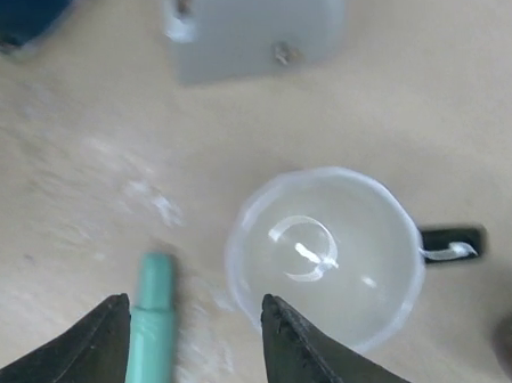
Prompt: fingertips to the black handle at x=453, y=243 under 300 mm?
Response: Yes.

